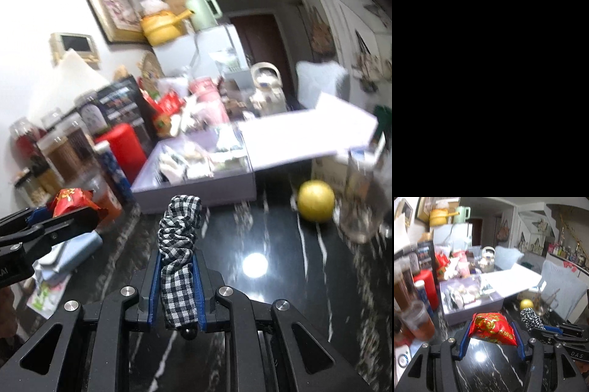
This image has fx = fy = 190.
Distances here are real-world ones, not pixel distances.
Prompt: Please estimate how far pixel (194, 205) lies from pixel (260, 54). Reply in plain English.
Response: The distance of pixel (194, 205) from pixel (260, 54) is about 403.3 cm.

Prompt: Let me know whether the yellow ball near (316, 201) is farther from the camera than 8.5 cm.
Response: yes

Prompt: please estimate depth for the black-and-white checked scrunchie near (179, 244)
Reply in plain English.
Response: Seen from the camera, the black-and-white checked scrunchie near (179, 244) lies at a depth of 10.8 cm.

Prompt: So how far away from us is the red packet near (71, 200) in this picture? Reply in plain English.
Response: By my estimate, the red packet near (71, 200) is 12.3 cm from the camera.

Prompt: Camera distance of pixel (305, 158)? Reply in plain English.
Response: Measured from the camera, pixel (305, 158) is 25.4 cm away.

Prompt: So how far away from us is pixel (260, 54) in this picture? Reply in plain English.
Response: Pixel (260, 54) has a depth from the camera of 273.5 cm.

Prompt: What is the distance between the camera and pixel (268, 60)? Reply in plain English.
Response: Relative to the camera, pixel (268, 60) sits at a depth of 276.3 cm.

